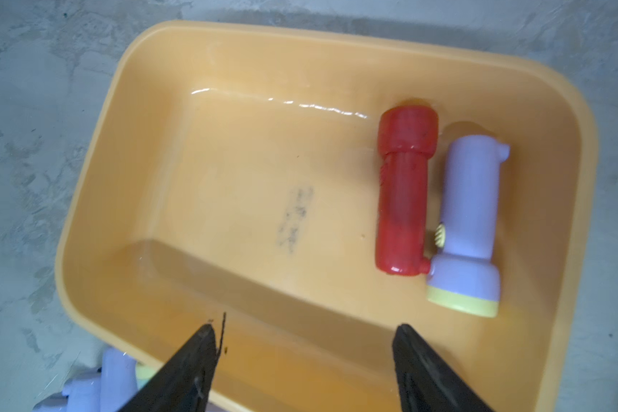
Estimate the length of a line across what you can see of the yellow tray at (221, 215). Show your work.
True size ≈ 36.8 cm
Opposite edges: (73, 199), (581, 263)
Apparent size = √((581 − 73)² + (263 − 199)²) = 512 px
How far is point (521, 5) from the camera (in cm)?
22.0
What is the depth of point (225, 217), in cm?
25.4
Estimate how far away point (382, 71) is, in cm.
18.3
